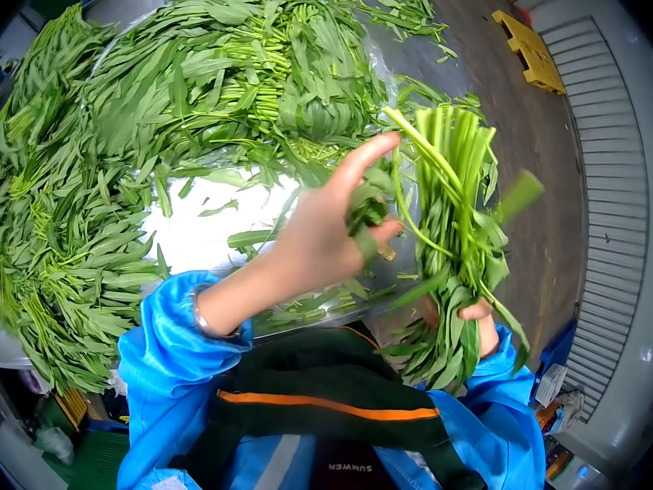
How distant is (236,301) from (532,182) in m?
2.425

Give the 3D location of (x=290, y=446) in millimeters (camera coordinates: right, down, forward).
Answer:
(-29, 163, 154)

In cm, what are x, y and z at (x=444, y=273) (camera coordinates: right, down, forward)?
(11.2, 2.6, 21.9)

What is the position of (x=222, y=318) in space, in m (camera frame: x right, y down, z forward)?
(-0.090, 0.063, 0.198)

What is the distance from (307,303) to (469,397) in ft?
1.161

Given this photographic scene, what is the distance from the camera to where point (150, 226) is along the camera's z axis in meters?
0.404

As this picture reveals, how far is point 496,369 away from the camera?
26.9 centimetres

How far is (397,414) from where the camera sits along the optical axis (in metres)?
0.208

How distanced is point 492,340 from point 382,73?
1.831ft

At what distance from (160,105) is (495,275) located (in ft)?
1.672

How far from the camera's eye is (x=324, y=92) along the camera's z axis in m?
0.333

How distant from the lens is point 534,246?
5.595 feet

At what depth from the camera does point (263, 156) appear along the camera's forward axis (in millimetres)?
382

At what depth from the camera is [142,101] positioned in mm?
274

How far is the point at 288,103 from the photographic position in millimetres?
350

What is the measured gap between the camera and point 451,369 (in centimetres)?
24.9
